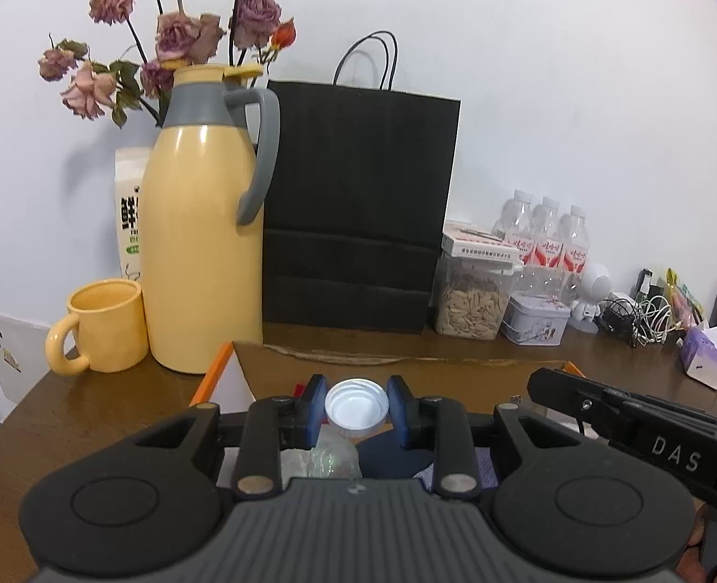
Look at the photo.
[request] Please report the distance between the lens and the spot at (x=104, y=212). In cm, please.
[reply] 51.3
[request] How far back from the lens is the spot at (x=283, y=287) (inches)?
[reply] 18.3
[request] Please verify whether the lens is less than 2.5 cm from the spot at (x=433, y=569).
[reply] nope
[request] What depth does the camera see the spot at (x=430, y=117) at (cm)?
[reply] 39.3
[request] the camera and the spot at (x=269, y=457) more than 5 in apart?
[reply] nope
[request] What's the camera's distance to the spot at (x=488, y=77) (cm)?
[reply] 47.1
